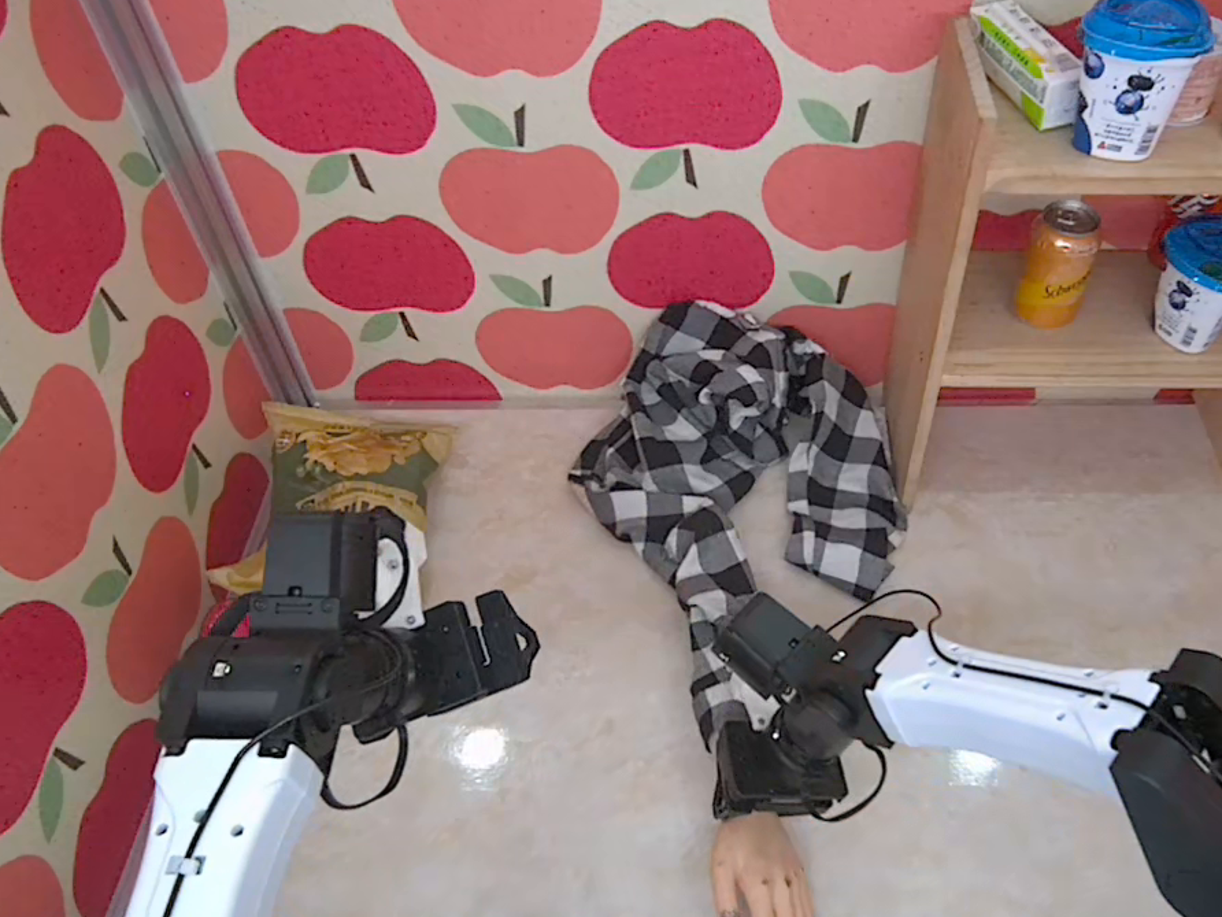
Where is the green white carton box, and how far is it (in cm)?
(1030, 66), 83.4 cm
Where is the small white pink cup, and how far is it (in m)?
(1193, 99), 0.834 m
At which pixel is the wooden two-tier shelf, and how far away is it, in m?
(1189, 265), 0.918 m
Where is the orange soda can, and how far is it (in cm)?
(1055, 269), 94.2 cm
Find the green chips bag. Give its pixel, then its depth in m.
(322, 461), 1.068 m
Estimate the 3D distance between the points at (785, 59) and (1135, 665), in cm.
68.6
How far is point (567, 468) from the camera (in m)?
1.16
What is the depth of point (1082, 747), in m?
0.53
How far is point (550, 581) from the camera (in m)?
1.07
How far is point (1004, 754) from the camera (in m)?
0.59
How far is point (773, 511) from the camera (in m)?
1.13
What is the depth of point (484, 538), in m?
1.12
